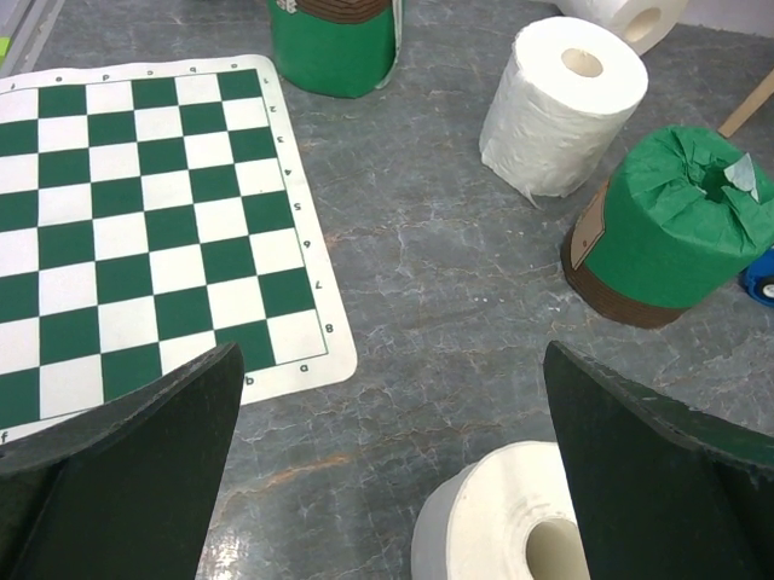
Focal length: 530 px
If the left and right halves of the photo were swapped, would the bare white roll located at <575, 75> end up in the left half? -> yes
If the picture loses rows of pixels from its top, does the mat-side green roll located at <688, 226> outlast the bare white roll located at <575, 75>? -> yes
